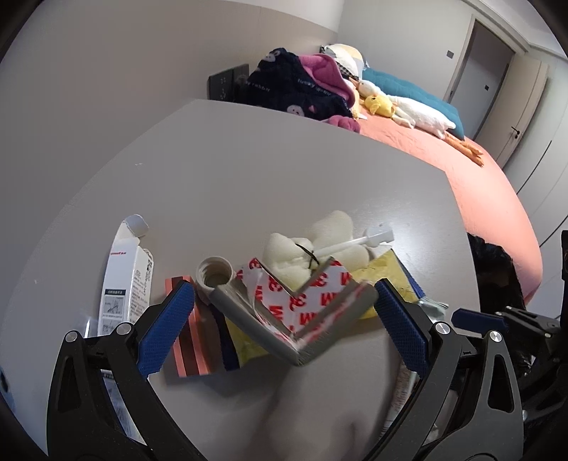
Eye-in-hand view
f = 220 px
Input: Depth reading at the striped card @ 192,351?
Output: Around 10.2 centimetres
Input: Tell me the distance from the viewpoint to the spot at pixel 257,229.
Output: Around 18.5 centimetres
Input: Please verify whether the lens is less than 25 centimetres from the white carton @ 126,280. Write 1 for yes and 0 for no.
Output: 1
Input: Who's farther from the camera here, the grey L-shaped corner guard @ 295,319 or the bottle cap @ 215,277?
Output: The bottle cap
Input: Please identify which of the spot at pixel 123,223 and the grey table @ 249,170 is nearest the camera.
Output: The spot at pixel 123,223
